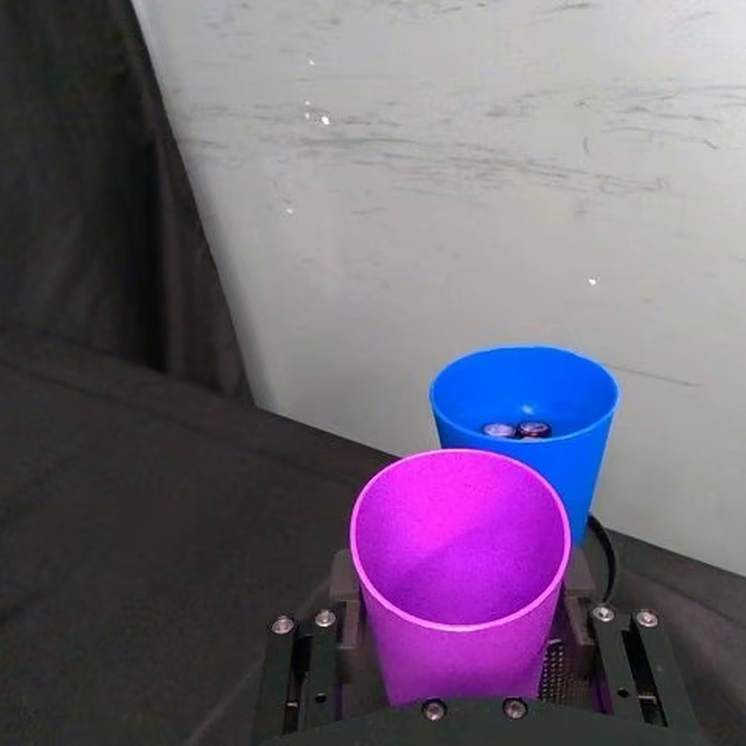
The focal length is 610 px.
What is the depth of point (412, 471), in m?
0.160
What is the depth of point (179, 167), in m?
0.802
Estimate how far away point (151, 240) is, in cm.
83.4
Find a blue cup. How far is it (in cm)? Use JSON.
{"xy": [524, 417], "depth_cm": 25.4}
